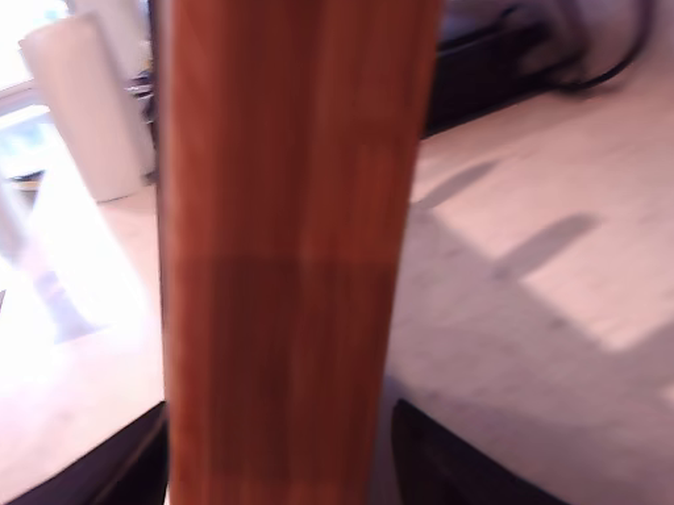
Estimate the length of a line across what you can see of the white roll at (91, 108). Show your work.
Actual size ≈ 9.9 cm
Endpoints: (57, 125), (127, 92)
Apparent size = √((127 - 57)² + (125 - 92)²) = 77 px
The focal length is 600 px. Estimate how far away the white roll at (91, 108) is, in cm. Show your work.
Distance = focal length · actual size / apparent size = 600 · 9.9 / 77 = 77.1 cm
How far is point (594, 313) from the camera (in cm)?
32.7
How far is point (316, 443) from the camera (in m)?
0.10
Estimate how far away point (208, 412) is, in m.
0.10
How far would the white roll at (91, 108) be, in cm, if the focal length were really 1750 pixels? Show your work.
Distance = focal length · actual size / apparent size = 1750 · 9.9 / 77 = 225.0 cm
